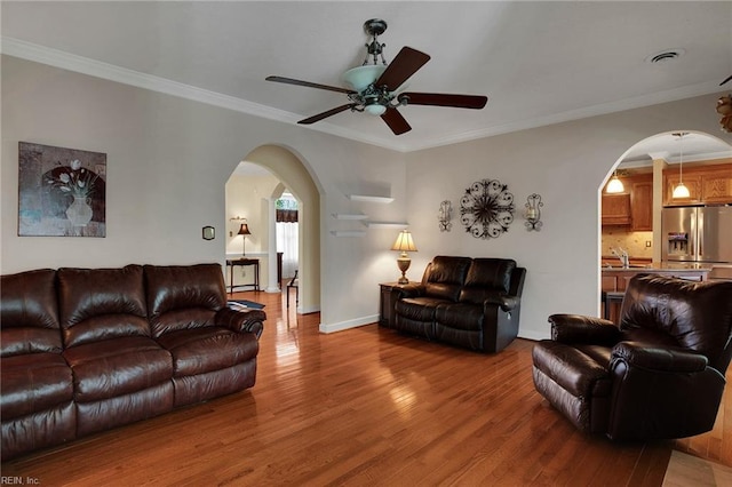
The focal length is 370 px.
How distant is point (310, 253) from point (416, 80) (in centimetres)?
380

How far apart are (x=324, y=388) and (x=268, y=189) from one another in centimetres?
636

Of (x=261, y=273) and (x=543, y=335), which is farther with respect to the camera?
(x=261, y=273)

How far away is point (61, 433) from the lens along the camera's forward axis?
7.61ft

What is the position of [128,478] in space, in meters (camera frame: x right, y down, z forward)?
(-1.32, 1.31, 2.08)

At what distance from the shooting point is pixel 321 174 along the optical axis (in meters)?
5.07

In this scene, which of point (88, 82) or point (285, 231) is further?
point (285, 231)

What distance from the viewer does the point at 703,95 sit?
3760mm

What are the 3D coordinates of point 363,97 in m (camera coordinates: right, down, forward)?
(-0.02, -1.08, 2.76)

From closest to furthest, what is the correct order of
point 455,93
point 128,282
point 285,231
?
point 128,282 < point 455,93 < point 285,231

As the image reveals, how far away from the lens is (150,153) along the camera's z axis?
359 cm

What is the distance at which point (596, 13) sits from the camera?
254 cm

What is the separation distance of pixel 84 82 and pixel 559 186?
5.11 meters

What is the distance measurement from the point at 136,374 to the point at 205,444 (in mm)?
683

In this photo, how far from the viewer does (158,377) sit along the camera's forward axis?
8.79ft

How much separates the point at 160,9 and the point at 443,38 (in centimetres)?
198

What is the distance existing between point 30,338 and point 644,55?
5.21 m

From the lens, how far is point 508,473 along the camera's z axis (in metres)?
2.12

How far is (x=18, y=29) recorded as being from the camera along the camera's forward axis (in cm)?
273

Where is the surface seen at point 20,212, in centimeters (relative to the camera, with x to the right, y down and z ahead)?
(-273, -25, 296)

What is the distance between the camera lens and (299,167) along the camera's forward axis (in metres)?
6.25

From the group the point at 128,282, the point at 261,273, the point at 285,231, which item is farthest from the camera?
the point at 285,231

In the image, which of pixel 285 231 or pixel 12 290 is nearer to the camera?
pixel 12 290
